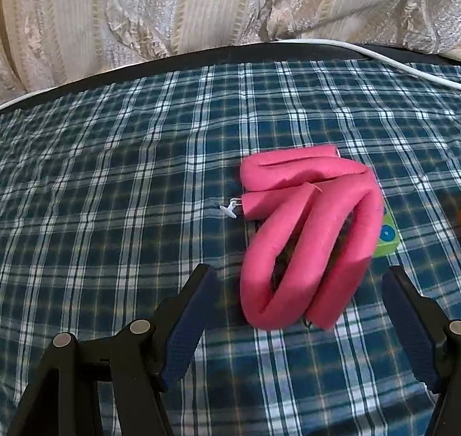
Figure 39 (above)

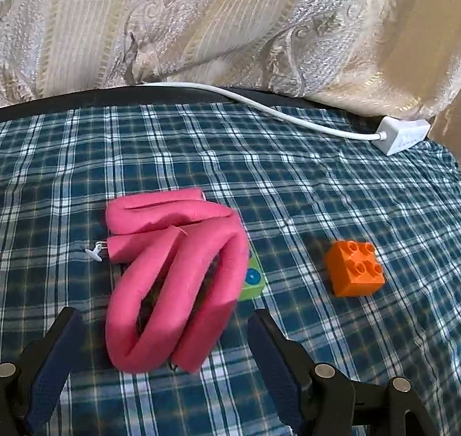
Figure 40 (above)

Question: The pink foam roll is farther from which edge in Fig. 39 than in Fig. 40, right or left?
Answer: Left

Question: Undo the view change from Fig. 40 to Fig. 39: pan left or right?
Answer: Right

